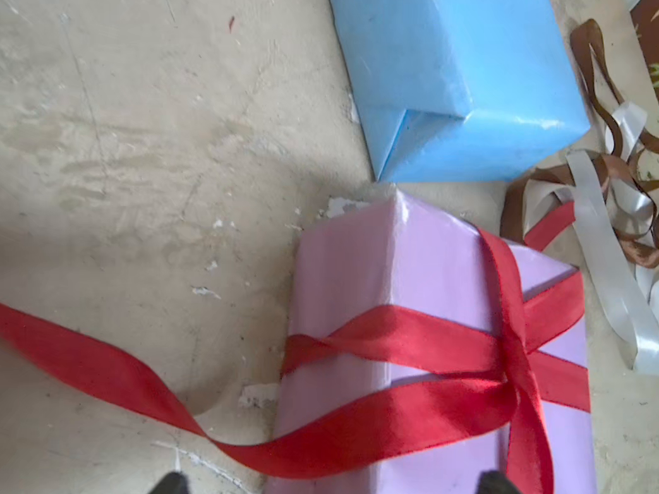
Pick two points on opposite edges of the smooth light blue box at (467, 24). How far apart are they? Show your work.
Actual size ≈ 14.1 cm
Endpoints: (345, 58), (549, 2)
Size in pixels = √((549 − 345)² + (58 − 2)²) = 212 px
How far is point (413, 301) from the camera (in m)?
0.158
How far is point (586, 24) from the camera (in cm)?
47.8
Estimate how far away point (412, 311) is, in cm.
15.7
